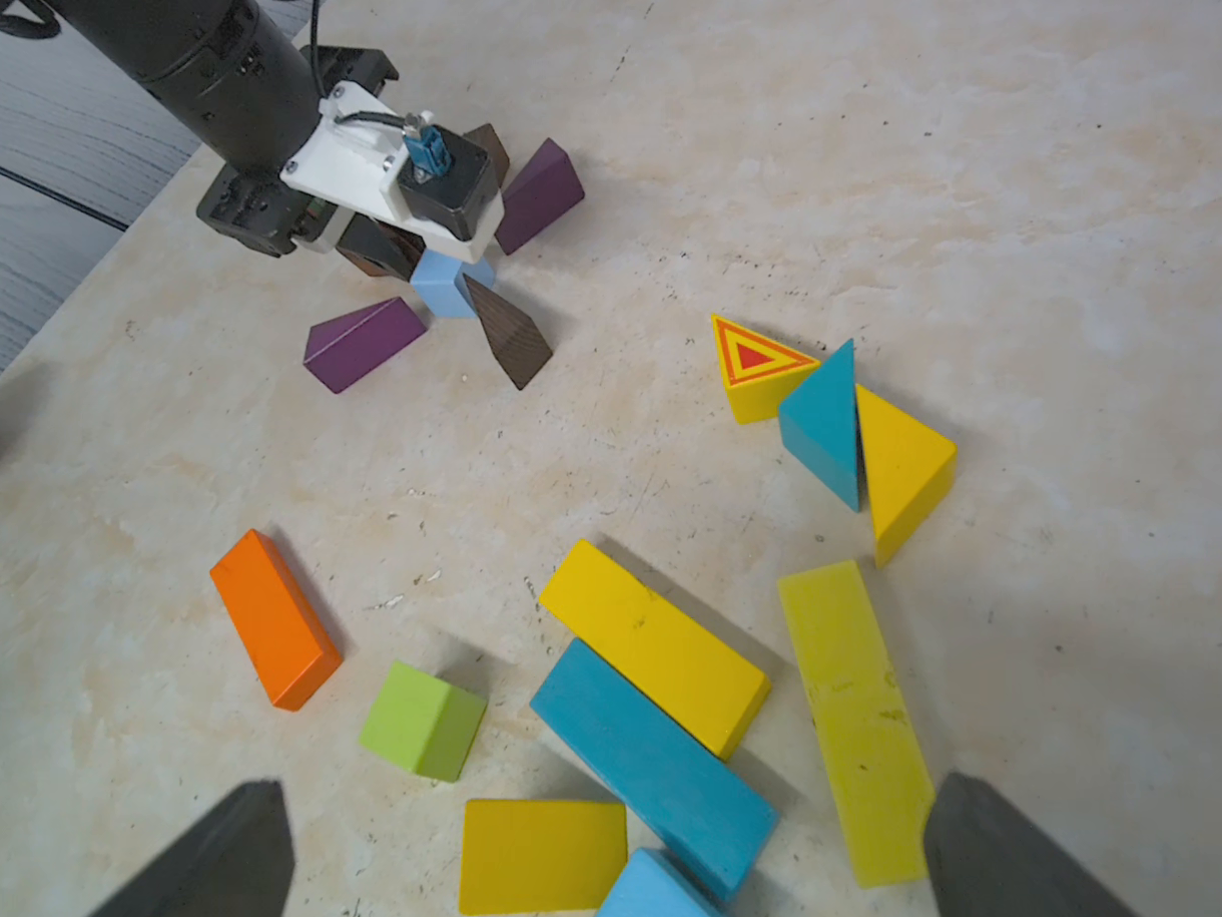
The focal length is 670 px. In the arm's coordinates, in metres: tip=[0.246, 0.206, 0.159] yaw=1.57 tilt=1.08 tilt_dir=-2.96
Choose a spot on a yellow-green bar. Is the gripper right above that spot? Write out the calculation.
Yellow-green bar: pixel (870, 751)
Spot straight below the gripper: (766, 845)
Gap right in the image: about 0.035 m
Gap up in the image: about 0.023 m
Image right, in the arm's axes = (cos(yaw), sin(yaw)) = (cos(1.57), sin(1.57)) = (0.001, 1.000)
Image up, in the arm's axes = (-sin(yaw), cos(yaw)) = (-1.000, 0.001)
Move = gap right * image right + gap up * image up = 0.035 * (0.001, 1.000) + 0.023 * (-1.000, 0.001) = (-0.023, 0.035) m
Target = tip + move = (0.246, 0.206) + (-0.023, 0.035) = (0.223, 0.241) m
Length of the move = sqrt((-0.023)^2 + 0.035^2) = 0.042 m
Lined up (within 0.02 m)? 0.042 >= 0.02, so no
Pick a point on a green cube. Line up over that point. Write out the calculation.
Green cube: pixel (423, 721)
Spot straight below the gripper: (766, 845)
Gap right in the image: about -0.114 m
Gap up in the image: about 0.036 m
Image right, in the arm's axes = (cos(yaw), sin(yaw)) = (cos(1.57), sin(1.57)) = (0.001, 1.000)
Image up, in the arm's axes = (-sin(yaw), cos(yaw)) = (-1.000, 0.001)
Move = gap right * image right + gap up * image up = -0.114 * (0.001, 1.000) + 0.036 * (-1.000, 0.001) = (-0.036, -0.114) m
Target = tip + move = (0.246, 0.206) + (-0.036, -0.114) = (0.210, 0.092) m
Length of the move = sqrt((-0.036)^2 + (-0.114)^2) = 0.120 m
Lined up already (within 0.02 m)? 0.120 >= 0.02, so no
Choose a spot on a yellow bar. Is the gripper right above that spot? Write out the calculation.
Yellow bar: pixel (703, 683)
Spot straight below the gripper: (766, 845)
Gap right in the image: about -0.015 m
Gap up in the image: about 0.044 m
Image right, in the arm's axes = (cos(yaw), sin(yaw)) = (cos(1.57), sin(1.57)) = (0.001, 1.000)
Image up, in the arm's axes = (-sin(yaw), cos(yaw)) = (-1.000, 0.001)
Move = gap right * image right + gap up * image up = -0.015 * (0.001, 1.000) + 0.044 * (-1.000, 0.001) = (-0.044, -0.015) m
Target = tip + move = (0.246, 0.206) + (-0.044, -0.015) = (0.202, 0.191) m
Length of the move = sqrt((-0.044)^2 + (-0.015)^2) = 0.046 m
Lined up (within 0.02 m)? 0.046 >= 0.02, so no
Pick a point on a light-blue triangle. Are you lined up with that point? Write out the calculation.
Light-blue triangle: pixel (817, 412)
Spot straight below the gripper: (766, 845)
Gap right in the image: about 0.037 m
Gap up in the image: about 0.127 m
Image right, in the arm's axes = (cos(yaw), sin(yaw)) = (cos(1.57), sin(1.57)) = (0.001, 1.000)
Image up, in the arm's axes = (-sin(yaw), cos(yaw)) = (-1.000, 0.001)
Move = gap right * image right + gap up * image up = 0.037 * (0.001, 1.000) + 0.127 * (-1.000, 0.001) = (-0.127, 0.037) m
Target = tip + move = (0.246, 0.206) + (-0.127, 0.037) = (0.119, 0.243) m
Length of the move = sqrt((-0.127)^2 + 0.037^2) = 0.132 m
Lined up (within 0.02 m)? 0.132 >= 0.02, so no
